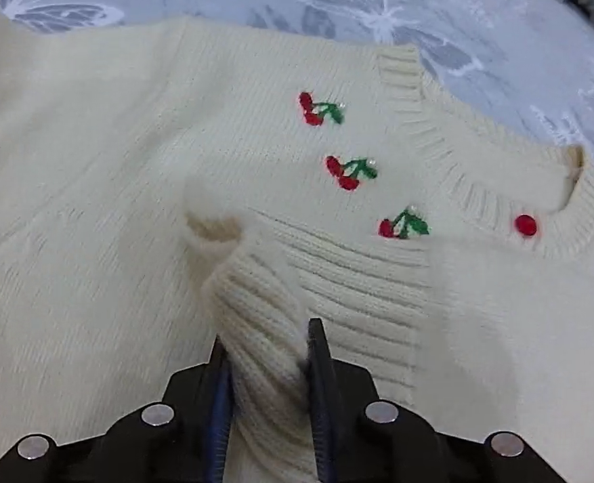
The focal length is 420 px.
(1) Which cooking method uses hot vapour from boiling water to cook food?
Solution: Steaming
(2) what depth is point [244, 261] at
Roughly is fine.
Solution: Close to 124 millimeters.
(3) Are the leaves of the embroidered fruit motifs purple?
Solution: No, the leaves of the embroidered motifs are green.
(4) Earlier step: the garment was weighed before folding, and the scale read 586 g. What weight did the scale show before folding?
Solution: 586 g
(5) In terms of distance to the camera, which is greater: point [533, 175] or the cream knitted sweater near [53, 208]?
Solution: Point [533, 175] is further.
(6) Measure how far the cream knitted sweater near [53, 208] and point [332, 330] are from each other. Roughly is fine.
Solution: approx 97 millimeters
(7) Is it point [126, 11] or point [338, 307] that's closer to the camera?
Solution: Point [338, 307].
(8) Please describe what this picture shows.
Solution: A dark two-fingered gripper is positioned around a bunched, ribbed part of a cream knitted garment decorated with red and green cherry motifs, which lies on a pale blue patterned fabric.
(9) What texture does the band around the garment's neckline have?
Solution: The neckline band has a ribbed knit texture.
